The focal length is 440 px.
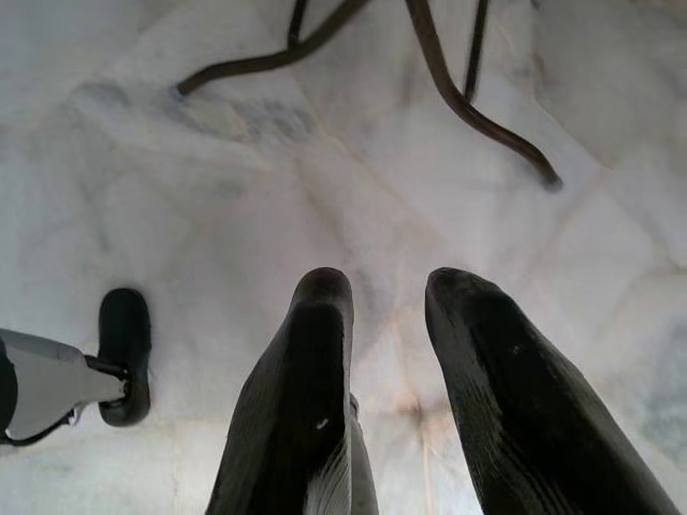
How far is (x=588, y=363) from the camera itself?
0.68 metres

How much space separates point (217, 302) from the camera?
0.66 meters

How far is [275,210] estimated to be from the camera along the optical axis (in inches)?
26.89

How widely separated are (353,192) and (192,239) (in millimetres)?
261

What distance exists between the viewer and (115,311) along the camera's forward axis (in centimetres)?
62.1

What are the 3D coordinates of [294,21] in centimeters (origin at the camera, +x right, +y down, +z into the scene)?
(-7.1, -31.7, 59.6)

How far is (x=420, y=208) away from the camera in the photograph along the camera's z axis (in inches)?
27.51

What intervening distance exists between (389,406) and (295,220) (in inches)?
12.37

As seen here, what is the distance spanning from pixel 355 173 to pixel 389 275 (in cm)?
17.2

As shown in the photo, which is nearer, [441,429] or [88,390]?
[88,390]

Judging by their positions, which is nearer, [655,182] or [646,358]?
[646,358]

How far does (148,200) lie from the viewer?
2.212 ft

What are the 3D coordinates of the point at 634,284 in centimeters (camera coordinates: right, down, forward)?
(46.9, 5.2, 70.7)

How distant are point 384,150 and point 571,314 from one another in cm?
39.6

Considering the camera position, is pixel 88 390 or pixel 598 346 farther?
pixel 598 346

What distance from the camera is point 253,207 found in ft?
2.24

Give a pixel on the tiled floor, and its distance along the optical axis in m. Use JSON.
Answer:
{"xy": [322, 161], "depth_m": 0.701}

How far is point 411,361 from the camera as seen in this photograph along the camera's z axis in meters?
0.66
